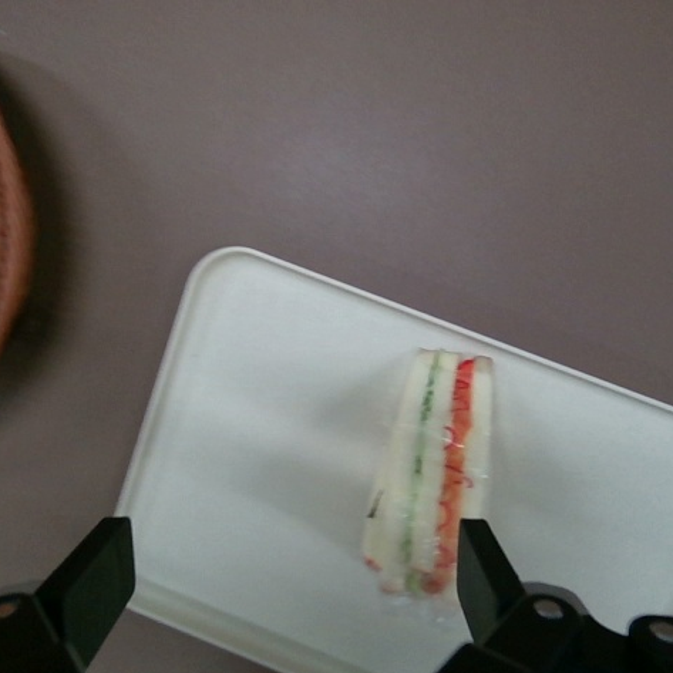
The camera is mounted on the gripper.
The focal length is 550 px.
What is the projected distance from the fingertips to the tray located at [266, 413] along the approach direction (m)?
0.20 m forward.
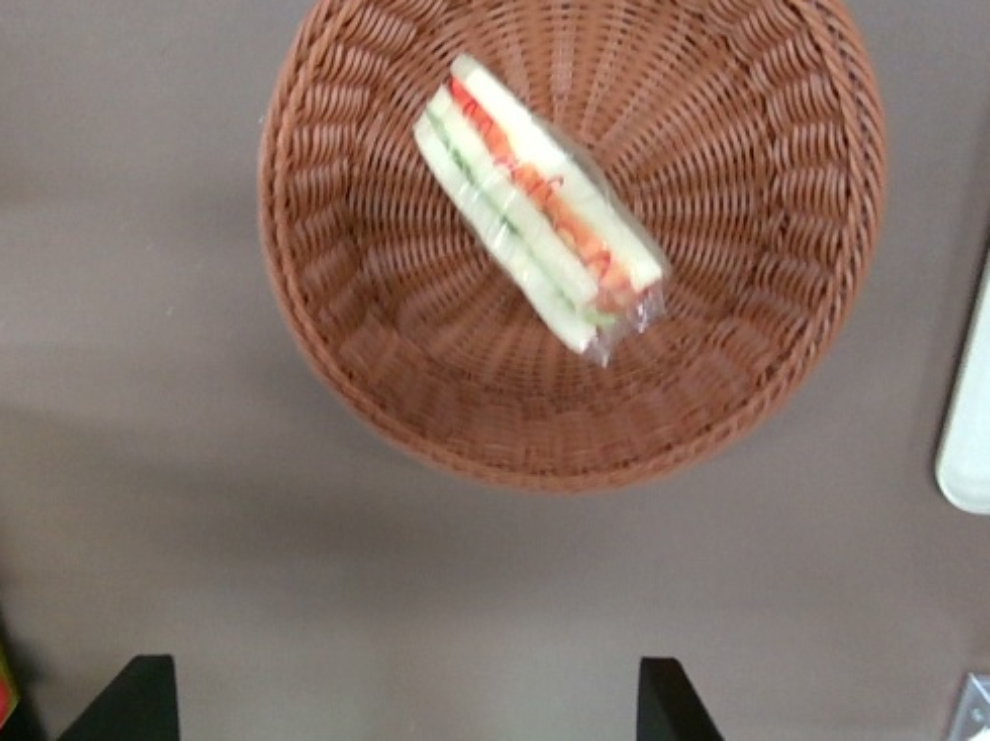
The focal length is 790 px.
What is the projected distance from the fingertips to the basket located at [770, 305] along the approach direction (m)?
0.26 m forward.
